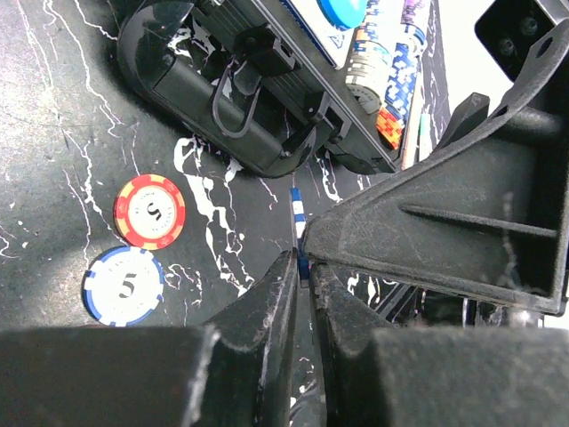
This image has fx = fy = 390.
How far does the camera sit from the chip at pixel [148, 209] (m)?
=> Roughly 0.201 meters.
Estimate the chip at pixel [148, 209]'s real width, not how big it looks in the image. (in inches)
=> The chip at pixel [148, 209]: about 1.5 inches.
